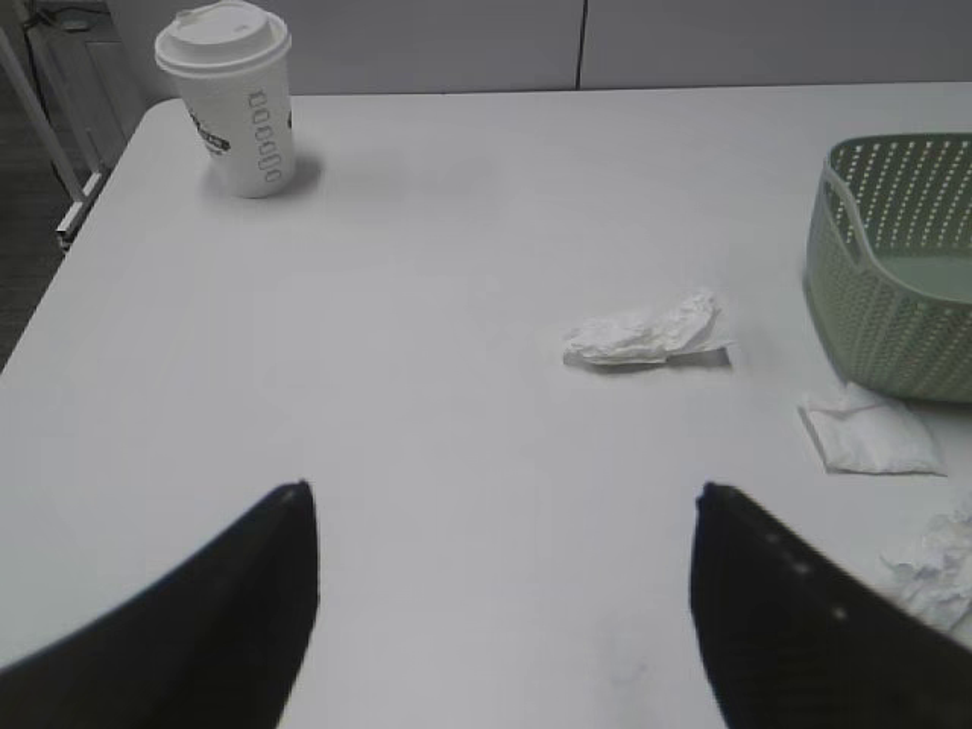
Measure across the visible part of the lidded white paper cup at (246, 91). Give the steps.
Real size ≈ 7.5 cm
Edges: (193, 122), (286, 70)
Apparent size = √((286 − 193)² + (122 − 70)²) = 107 px
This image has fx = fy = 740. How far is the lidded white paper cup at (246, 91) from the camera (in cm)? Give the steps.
Distance = focal length × real size ÷ apparent size = 740 × 7.5 ÷ 107 = 51.9 cm
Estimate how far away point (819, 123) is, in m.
0.659
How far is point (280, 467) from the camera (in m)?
0.410
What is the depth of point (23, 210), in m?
1.624
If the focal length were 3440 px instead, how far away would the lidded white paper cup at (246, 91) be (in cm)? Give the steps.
Distance = focal length × real size ÷ apparent size = 3440 × 7.5 ÷ 107 = 241.1 cm
